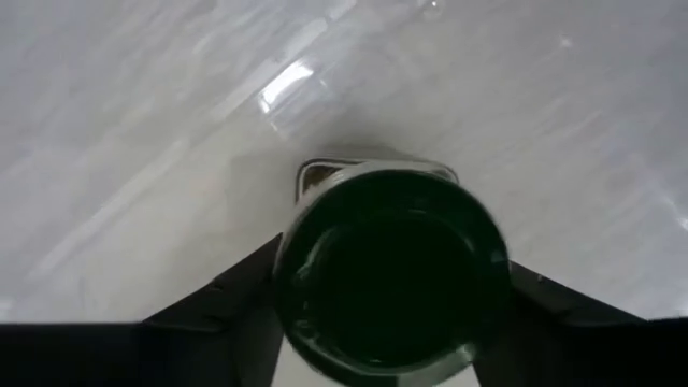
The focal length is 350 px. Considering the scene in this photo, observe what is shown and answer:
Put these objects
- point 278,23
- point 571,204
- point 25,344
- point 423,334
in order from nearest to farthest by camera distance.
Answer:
point 25,344 < point 423,334 < point 278,23 < point 571,204

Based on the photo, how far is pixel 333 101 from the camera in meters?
0.165

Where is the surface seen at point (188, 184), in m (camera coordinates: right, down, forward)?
(-0.074, -0.004, 0.169)

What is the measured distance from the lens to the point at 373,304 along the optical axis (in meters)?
0.070

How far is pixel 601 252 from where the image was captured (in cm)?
18.4

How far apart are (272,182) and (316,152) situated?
0.026 m

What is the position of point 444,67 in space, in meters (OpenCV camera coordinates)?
(0.049, -0.059, 0.164)

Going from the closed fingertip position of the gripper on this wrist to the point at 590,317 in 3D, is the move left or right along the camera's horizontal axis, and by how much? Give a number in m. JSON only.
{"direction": "right", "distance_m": 0.032}

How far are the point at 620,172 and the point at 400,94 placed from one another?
0.122 m

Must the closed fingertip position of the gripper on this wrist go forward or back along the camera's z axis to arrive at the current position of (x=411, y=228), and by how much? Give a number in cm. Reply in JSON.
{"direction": "back", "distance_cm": 4.0}

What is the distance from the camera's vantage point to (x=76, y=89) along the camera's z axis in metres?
0.159

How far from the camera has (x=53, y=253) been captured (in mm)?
173

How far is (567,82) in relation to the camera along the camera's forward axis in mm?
168

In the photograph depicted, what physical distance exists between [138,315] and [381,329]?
162mm

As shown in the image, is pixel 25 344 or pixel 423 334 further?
pixel 423 334

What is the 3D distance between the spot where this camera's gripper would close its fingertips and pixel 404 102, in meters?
0.086

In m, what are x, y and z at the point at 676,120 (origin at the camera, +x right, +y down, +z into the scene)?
(0.169, -0.036, 0.174)

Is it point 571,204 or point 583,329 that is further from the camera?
point 571,204

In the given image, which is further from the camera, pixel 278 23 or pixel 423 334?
pixel 278 23

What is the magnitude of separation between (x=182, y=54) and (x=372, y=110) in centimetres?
9.1

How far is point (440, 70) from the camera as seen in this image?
16.4 cm

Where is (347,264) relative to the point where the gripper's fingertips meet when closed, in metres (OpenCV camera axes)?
(-0.009, -0.004, -0.039)

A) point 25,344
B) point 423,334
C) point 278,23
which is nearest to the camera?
point 25,344

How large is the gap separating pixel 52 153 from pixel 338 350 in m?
0.173

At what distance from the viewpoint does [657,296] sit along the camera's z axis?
0.191m

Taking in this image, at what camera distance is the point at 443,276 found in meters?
0.070

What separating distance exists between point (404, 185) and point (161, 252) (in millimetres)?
150
